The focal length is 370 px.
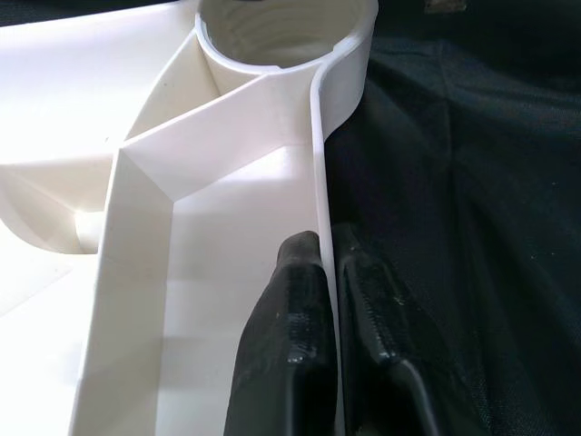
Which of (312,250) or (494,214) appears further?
(494,214)

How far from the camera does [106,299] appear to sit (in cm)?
10.3

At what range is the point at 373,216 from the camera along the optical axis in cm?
12.0

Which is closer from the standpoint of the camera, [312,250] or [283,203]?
[312,250]

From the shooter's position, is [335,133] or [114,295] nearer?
[114,295]

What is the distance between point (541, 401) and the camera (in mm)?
89

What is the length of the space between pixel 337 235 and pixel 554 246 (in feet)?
0.22

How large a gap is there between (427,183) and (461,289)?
3.6 cm

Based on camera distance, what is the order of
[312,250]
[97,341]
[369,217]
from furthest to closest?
[369,217], [97,341], [312,250]

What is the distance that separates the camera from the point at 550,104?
124 mm

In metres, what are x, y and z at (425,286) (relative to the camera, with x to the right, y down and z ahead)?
(0.038, 0.019, 0.108)

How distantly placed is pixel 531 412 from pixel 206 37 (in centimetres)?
17.6

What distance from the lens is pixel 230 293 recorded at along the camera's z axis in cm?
12.6

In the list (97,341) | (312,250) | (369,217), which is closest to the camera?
(312,250)

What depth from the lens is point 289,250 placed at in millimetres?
72

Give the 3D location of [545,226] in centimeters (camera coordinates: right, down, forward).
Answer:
(7.4, 0.2, 10.8)

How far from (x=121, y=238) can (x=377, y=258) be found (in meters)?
0.09

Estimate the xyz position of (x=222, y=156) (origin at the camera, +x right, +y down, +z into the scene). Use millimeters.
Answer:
(-27, -24, 139)

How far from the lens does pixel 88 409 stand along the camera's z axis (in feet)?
0.27

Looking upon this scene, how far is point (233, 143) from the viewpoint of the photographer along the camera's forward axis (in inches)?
5.29

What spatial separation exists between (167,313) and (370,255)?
0.08 metres

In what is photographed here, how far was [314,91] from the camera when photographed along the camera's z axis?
0.10m
